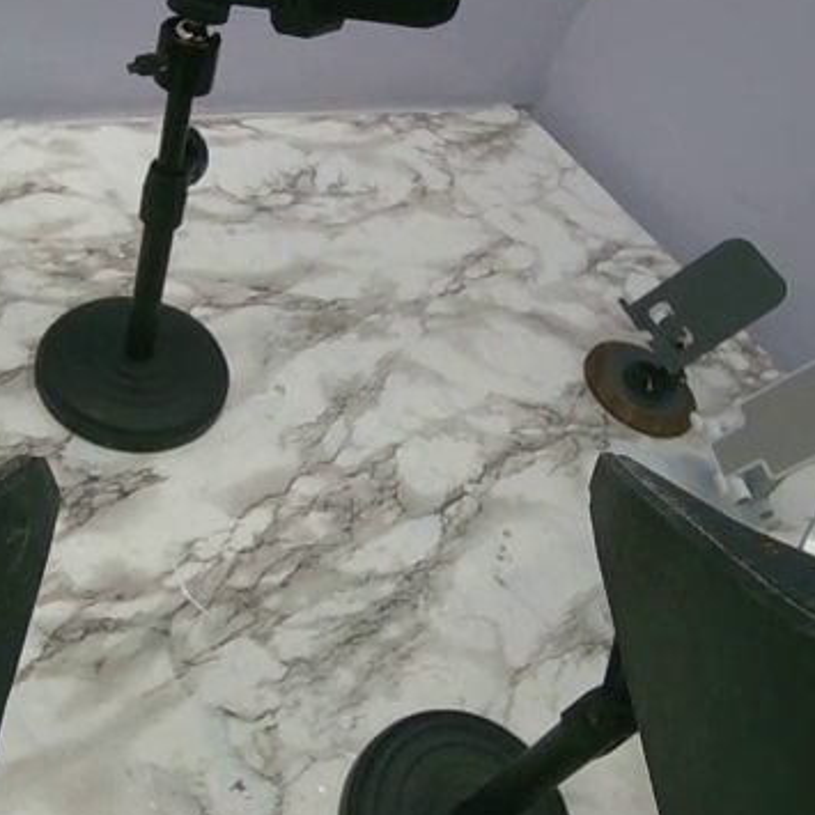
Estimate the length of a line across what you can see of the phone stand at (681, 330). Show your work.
Actual span ≈ 15.2 cm
Edges: (618, 416), (746, 242)
Apparent span = sqrt((746 - 618)^2 + (416 - 242)^2) = 216 px
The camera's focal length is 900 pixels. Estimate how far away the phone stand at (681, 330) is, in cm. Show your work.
Depth = focal length * actual span / apparent span = 900 * 15.2 / 216 = 63.3 cm
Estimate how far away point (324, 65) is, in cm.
80.6
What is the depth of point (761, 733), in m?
0.09
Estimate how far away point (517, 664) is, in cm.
49.0
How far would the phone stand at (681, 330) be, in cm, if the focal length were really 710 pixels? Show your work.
Depth = focal length * actual span / apparent span = 710 * 15.2 / 216 = 50.0 cm
